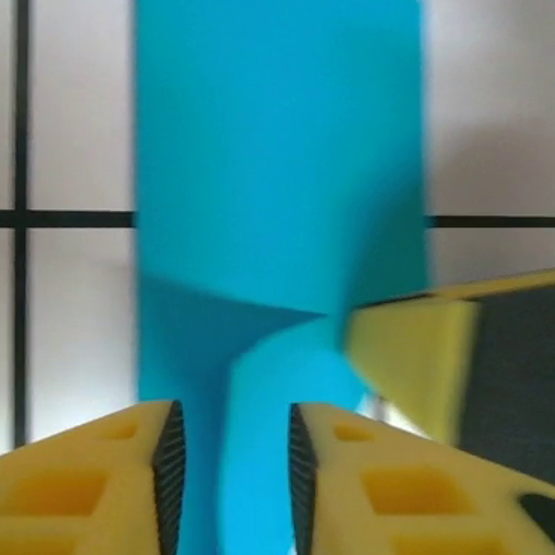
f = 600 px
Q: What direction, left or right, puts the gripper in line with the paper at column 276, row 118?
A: right
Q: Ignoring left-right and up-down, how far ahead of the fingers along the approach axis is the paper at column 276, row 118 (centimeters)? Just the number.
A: 8.7
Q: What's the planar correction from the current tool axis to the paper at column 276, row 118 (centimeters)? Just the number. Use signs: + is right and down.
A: 1.1, -2.3
